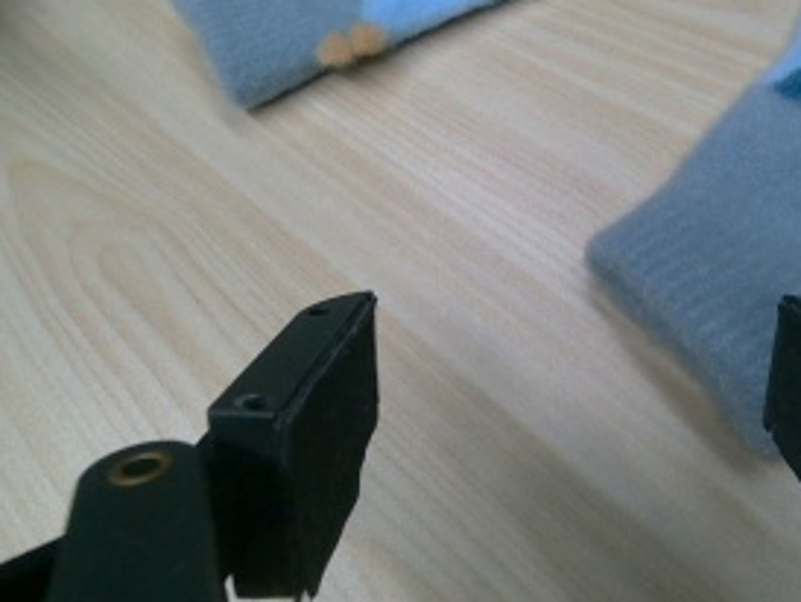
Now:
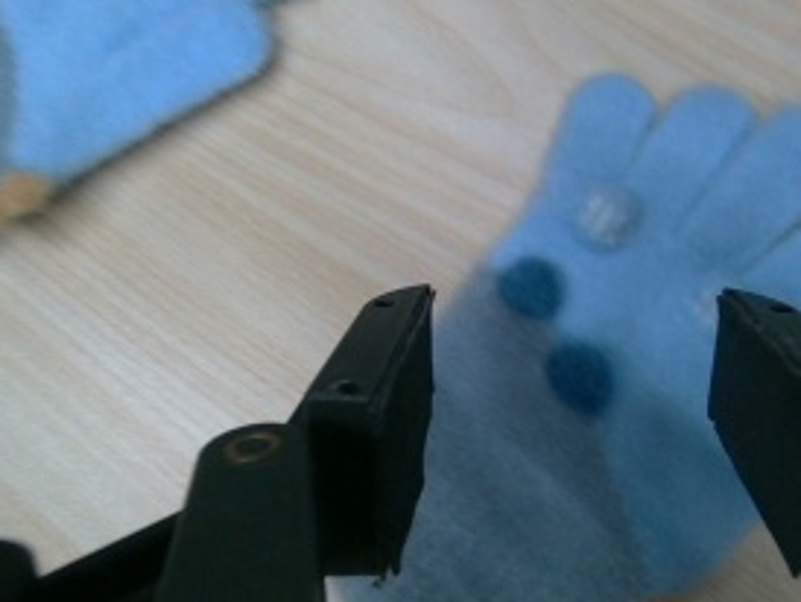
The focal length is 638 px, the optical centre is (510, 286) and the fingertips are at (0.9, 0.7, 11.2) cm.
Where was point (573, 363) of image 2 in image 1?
out of view
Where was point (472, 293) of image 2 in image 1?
[748, 98]
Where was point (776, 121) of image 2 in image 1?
out of view
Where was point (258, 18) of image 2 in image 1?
out of view
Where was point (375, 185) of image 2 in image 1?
[644, 54]
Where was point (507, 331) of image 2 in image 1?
[786, 118]
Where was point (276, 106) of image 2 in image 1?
[559, 5]
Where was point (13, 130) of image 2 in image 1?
out of view
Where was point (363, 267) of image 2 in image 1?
[636, 107]
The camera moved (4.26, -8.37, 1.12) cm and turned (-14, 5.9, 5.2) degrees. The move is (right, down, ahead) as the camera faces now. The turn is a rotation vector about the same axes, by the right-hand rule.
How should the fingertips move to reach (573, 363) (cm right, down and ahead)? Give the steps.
Same point in image 1: out of view, so can't triangulate
Depth by eye ~ 11.8 cm
Right of the camera = (x - centre x) * depth / focal length = (573 - 510) * 11.8 / 638 = 1.2 cm
Down from the camera = (y - centre y) * depth / focal length = (363 - 286) * 11.8 / 638 = 1.4 cm
Offset = (right, down, depth) - fingertips = (1.2, 1.4, 11.8) - (0.9, 0.7, 11.2) = (0.3, 0.7, 0.6) cm
Is that point where the fingertips would close? yes
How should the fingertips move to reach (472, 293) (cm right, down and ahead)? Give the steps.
Same point in image 1: (748, 98)
Lens distortion: small
Corrected for the turn = (748, 98) rotated by (14, -5.9, -5.2) degrees = (671, -99)
Disparity in y = -99 - 293 = -392 px
Pixels from centre = -99 - 286 = -385 px
Depth = (focal length * move down - pixels from centre * move ahead) / disparity = (638 * (-8.37) - (-385) * 1.12) / (-392) = (-5340.06 - (-431.2)) / (-392) = -4908.86 / (-392) = 12.5 cm
Right of the camera = (x - centre x) * depth / focal length = (472 - 510) * 12.5 / 638 = -0.7 cm
Down from the camera = (y - centre y) * depth / focal length = (293 - 286) * 12.5 / 638 = 0.1 cm
Offset = (right, down, depth) - fingertips = (-0.7, 0.1, 12.5) - (0.9, 0.7, 11.2) = (-1.6, -0.6, 1.3) cm
Is that point where the fingertips would close? maybe
